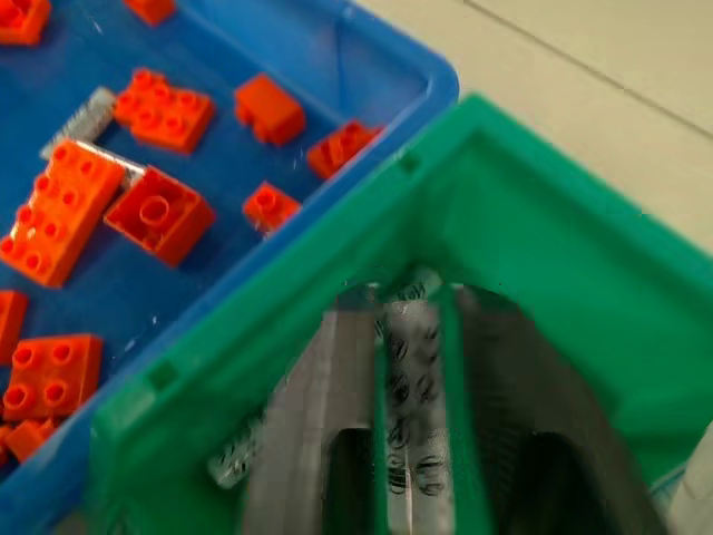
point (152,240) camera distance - 7.6 inches.
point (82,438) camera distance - 4.4 inches.
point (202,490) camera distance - 5.8 inches.
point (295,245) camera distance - 4.6 inches.
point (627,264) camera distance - 4.4 inches.
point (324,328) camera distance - 3.0 inches.
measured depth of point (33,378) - 6.9 inches.
